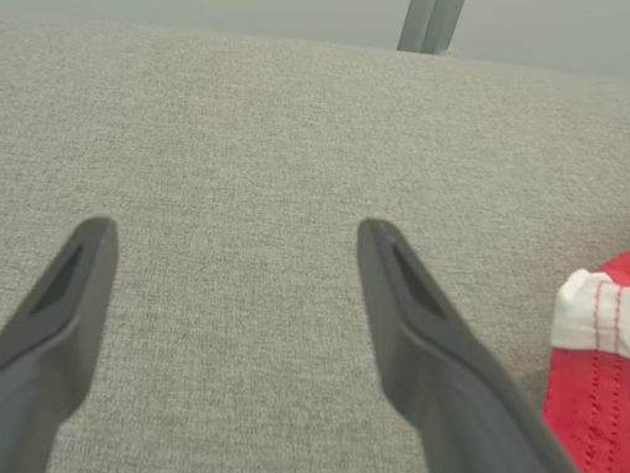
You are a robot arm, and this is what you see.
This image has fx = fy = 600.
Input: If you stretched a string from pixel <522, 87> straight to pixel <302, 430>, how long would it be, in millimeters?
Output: 322mm or so.
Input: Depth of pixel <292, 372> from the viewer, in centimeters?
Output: 20.8cm.
